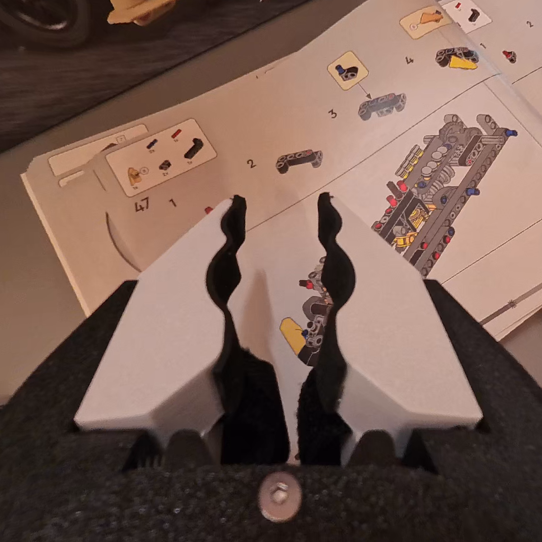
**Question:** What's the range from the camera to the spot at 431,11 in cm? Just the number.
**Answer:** 20.1

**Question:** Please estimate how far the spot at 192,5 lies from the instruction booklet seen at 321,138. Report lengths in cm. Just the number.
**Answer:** 9.8

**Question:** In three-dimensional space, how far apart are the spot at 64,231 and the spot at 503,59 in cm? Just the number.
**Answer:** 29.6

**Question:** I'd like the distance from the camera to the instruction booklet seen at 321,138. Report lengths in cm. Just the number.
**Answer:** 20.4

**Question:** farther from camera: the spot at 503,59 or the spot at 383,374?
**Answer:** spot at 503,59

